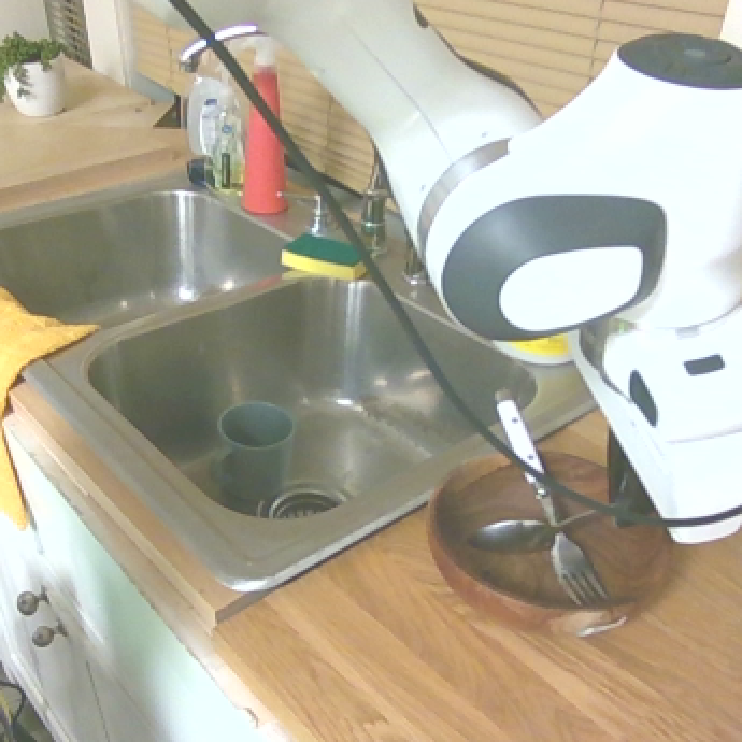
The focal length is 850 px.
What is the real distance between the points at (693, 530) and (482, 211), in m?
0.223
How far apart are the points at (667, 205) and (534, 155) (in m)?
0.067
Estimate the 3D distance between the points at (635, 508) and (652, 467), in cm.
9.7
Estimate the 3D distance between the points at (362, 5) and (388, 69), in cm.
3.8
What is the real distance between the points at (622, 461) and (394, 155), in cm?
26.0
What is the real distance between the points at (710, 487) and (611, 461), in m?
0.143
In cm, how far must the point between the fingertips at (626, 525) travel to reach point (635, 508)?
4.3
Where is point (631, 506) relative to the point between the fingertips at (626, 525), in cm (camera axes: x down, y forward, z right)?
-1.8, -4.2, -1.3
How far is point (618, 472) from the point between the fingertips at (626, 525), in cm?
6.1
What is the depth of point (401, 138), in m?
0.478
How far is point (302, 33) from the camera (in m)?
0.421
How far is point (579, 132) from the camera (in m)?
0.393
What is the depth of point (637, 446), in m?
0.522
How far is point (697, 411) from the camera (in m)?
0.440
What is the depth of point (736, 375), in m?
0.447
